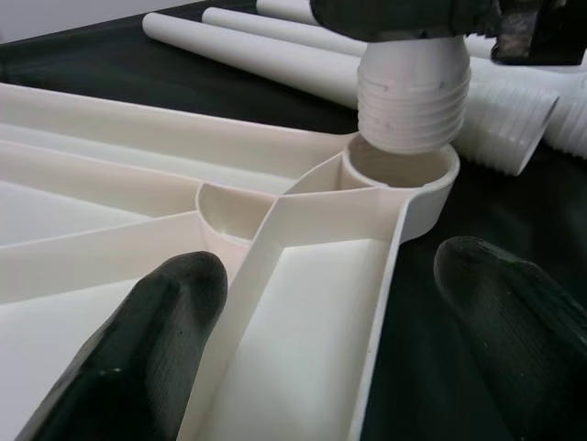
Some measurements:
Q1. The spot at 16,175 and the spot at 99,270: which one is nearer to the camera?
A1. the spot at 99,270

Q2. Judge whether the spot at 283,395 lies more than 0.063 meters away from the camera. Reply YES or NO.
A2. YES

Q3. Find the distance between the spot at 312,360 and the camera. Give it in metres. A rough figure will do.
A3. about 0.15 meters

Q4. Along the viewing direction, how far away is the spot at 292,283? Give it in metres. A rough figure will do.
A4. about 0.18 meters

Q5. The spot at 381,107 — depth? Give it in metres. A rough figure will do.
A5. about 0.17 meters

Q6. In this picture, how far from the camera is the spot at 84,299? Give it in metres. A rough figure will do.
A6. about 0.18 meters

